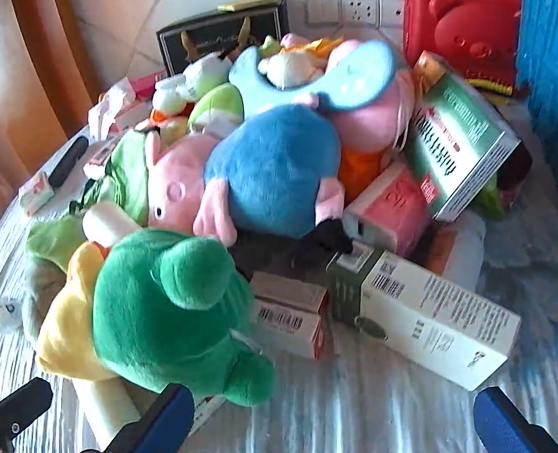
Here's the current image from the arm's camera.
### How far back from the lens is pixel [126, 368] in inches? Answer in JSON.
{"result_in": 7.0}

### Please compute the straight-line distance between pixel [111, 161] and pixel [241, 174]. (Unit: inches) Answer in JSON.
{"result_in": 8.7}

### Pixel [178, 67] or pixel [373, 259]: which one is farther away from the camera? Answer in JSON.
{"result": "pixel [178, 67]"}

